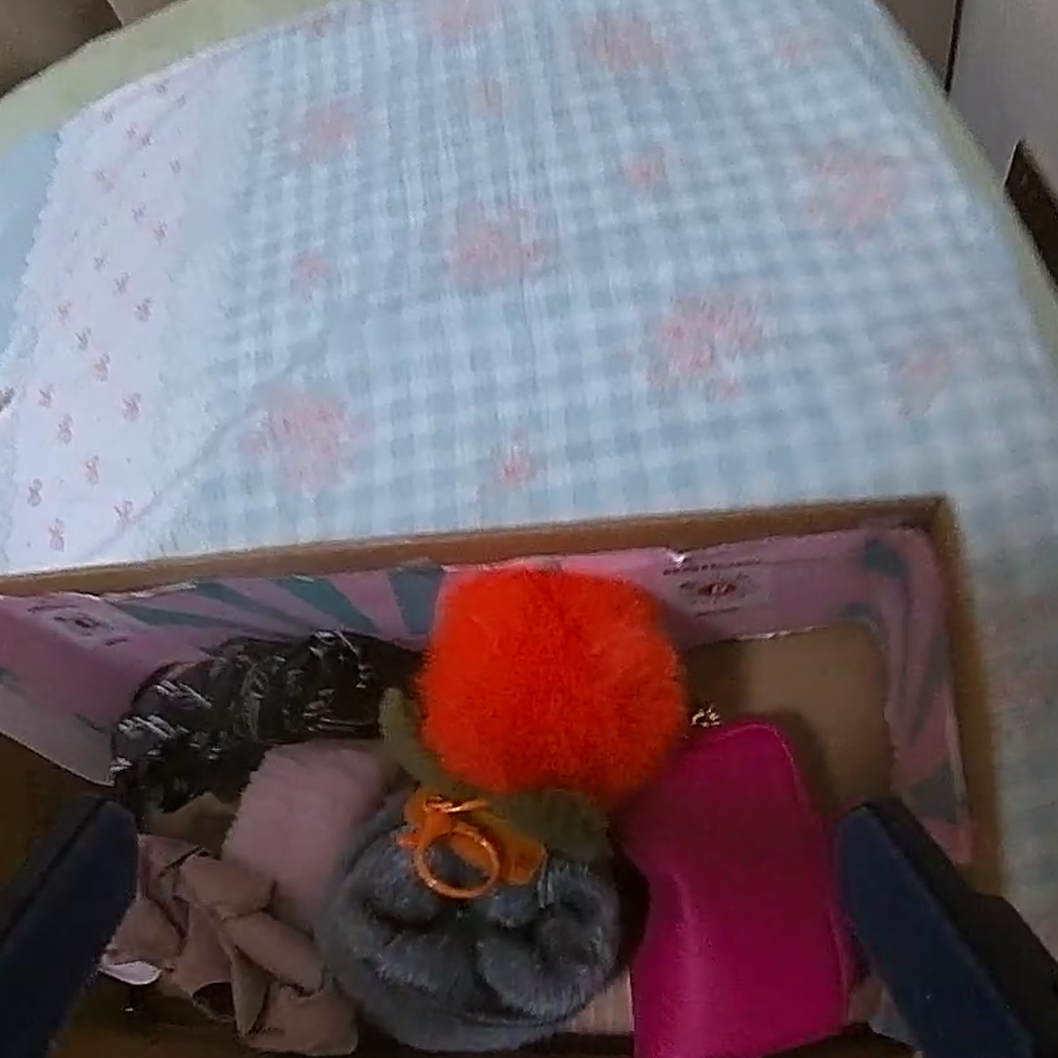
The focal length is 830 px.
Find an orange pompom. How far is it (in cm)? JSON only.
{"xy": [549, 689], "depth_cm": 19.2}
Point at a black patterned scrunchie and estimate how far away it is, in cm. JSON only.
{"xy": [253, 703], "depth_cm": 25.3}
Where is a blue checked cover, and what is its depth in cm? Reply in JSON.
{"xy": [549, 218], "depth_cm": 32.4}
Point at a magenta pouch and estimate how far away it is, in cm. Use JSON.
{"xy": [738, 905], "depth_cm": 19.2}
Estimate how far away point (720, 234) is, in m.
0.300
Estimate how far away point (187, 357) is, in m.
0.361
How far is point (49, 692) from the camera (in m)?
0.259
